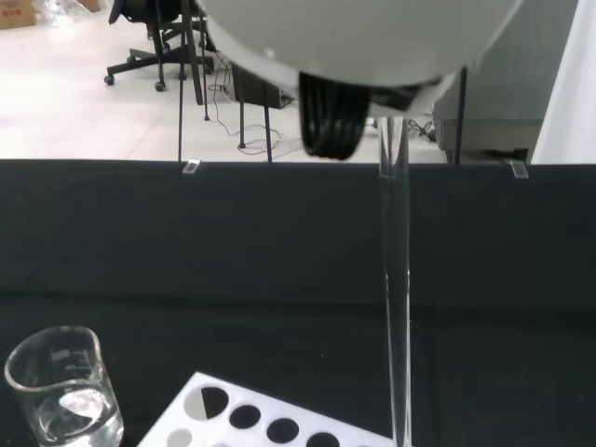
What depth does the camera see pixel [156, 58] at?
Pixel [156, 58] sits about 3.571 metres away.
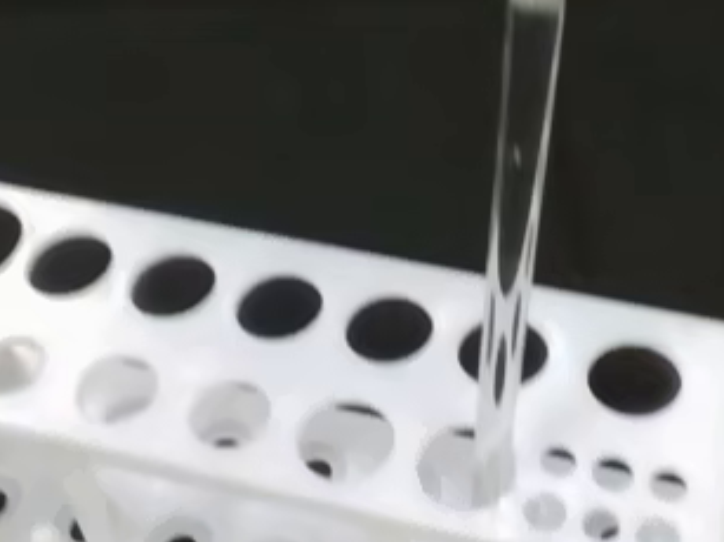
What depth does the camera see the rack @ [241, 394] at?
The rack @ [241, 394] sits about 0.348 metres away.
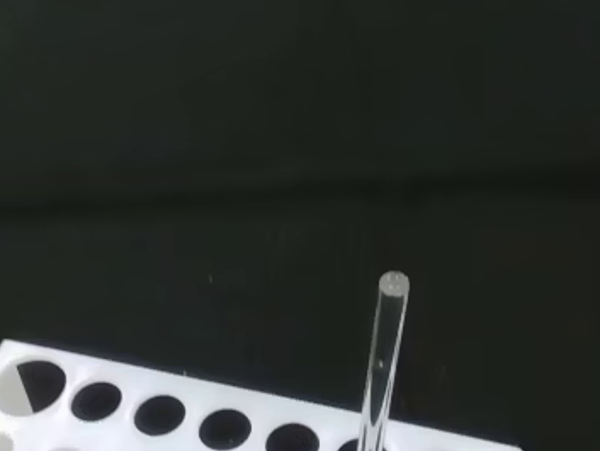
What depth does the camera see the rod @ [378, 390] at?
The rod @ [378, 390] sits about 0.293 metres away.
